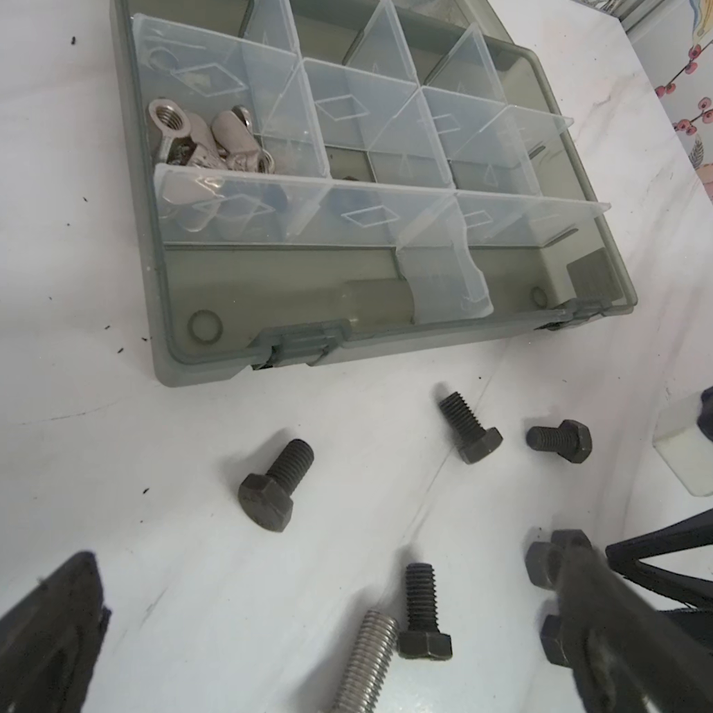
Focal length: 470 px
A curtain is raised over the photo from its bottom edge. Which of the silver screw at pixel (378, 644) or the black screw at pixel (480, 441) gets covered first?
the silver screw
The black screw at pixel (480, 441) would linger in the frame longest under a pan in which direction, left or right?
right
Is the left half of the image free of the black screw at pixel (480, 441)?
yes
